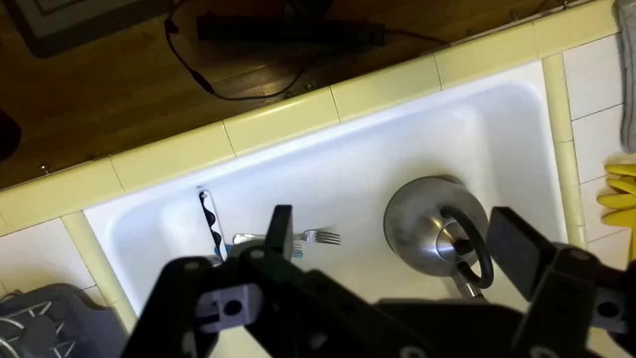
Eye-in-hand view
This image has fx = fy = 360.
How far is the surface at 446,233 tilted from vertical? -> 51°
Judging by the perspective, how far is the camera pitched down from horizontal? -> 75°
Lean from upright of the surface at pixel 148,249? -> 10°
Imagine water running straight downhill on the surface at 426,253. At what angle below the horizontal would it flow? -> 47°
